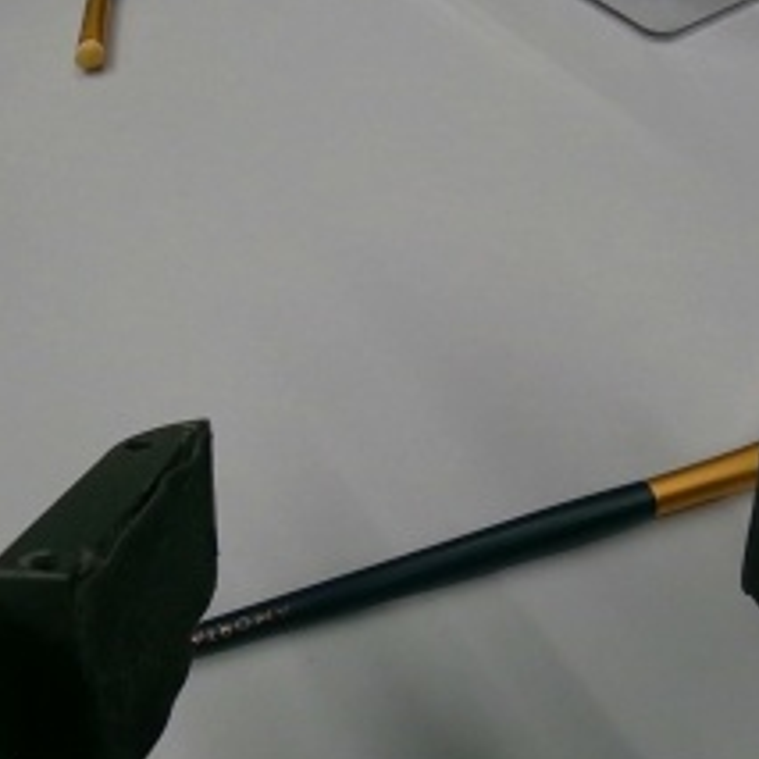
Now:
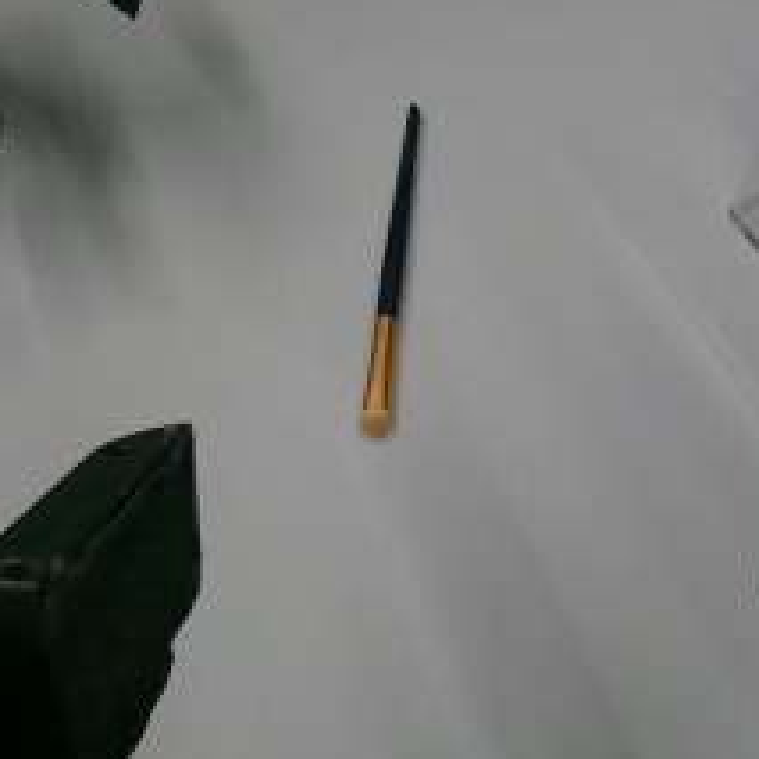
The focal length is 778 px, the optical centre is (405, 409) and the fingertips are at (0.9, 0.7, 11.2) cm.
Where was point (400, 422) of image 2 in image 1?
[120, 62]
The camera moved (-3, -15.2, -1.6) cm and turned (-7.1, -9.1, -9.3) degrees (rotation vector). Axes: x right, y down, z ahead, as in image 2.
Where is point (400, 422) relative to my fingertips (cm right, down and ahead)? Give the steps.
In image 1: (120, 62)
Lens distortion: small
With the camera's turn undone = (120, 62) rotated by (7.1, 9.1, 9.3) degrees = (307, -78)
Disparity in y = -78 - 422 = -500 px
Pixels from centre = -78 - 409 = -487 px
Depth = (focal length × move down - pixels from centre × move ahead) / disparity = (778 × (-15.2) - (-487) × (-1.6)) / (-500) = (-11825.6 - 779.2) / (-500) = -12604.8 / (-500) = 25.2 cm
Right of the camera = (x - centre x) × depth / focal length = (400 - 405) × 25.2 / 778 = -0.2 cm
Down from the camera = (y - centre y) × depth / focal length = (422 - 409) × 25.2 / 778 = 0.4 cm
Offset = (right, down, depth) - fingertips = (-0.2, 0.4, 25.2) - (0.9, 0.7, 11.2) = (-1.1, -0.3, 14.0) cm
Would the fingertips close on that exact spot? no
